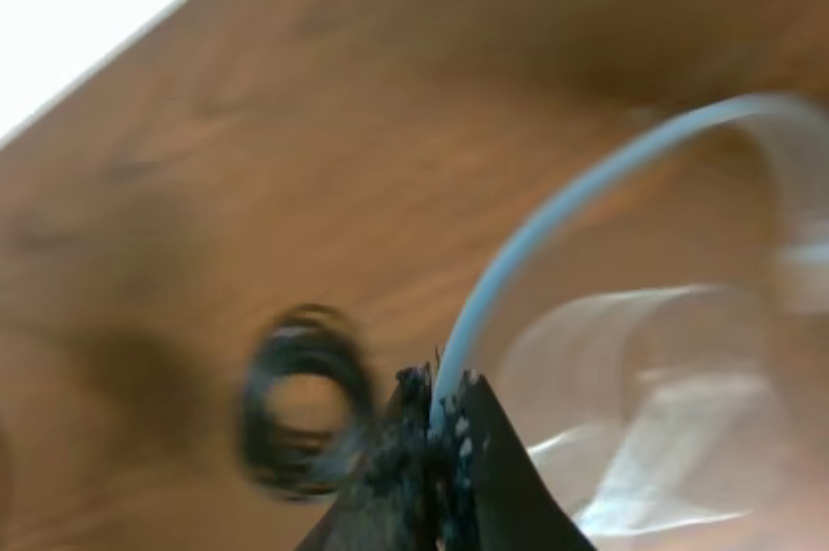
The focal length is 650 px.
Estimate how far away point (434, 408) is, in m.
0.085
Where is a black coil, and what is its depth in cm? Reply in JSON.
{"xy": [298, 460], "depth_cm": 41.8}
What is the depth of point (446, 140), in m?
0.435
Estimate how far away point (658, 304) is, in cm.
36.9
